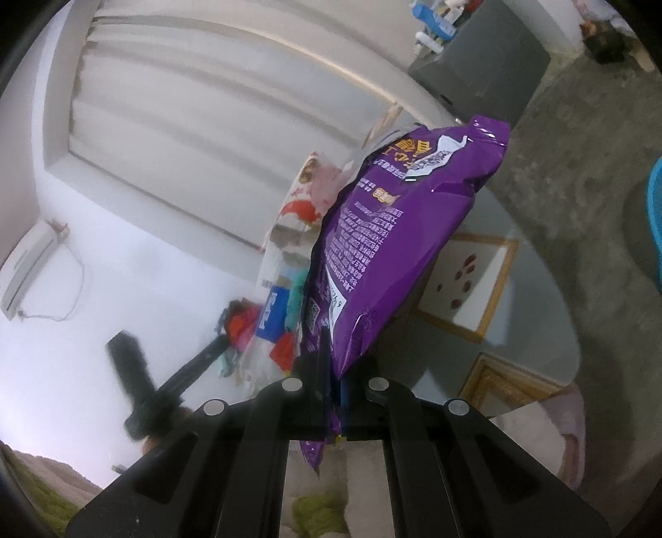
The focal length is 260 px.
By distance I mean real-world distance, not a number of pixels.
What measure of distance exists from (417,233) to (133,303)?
190.2 centimetres

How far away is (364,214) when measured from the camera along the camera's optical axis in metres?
0.109

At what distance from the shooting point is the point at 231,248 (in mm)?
1449

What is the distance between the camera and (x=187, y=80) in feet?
2.567

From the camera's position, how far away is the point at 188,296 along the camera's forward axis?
58.56 inches

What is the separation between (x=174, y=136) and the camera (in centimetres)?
98.4

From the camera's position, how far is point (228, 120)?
99.1cm

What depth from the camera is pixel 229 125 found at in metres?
1.010

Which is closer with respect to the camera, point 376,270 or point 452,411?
point 452,411

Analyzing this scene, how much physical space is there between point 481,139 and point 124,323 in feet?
6.430

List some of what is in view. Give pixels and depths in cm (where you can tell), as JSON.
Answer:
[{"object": "grey cabinet", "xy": [489, 69]}, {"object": "purple foil snack bag", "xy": [389, 243], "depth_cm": 9.0}]

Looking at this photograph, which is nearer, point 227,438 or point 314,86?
point 227,438

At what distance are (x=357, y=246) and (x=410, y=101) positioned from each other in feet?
3.454

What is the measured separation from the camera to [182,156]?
3.532ft

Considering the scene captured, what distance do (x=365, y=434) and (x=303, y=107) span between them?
49.40 inches

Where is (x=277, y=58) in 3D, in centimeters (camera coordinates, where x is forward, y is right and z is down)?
(81.8, -28.0, -96.4)

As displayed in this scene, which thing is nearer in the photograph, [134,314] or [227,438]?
[227,438]

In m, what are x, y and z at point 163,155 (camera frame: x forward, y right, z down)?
(1.052, -0.971, -0.646)
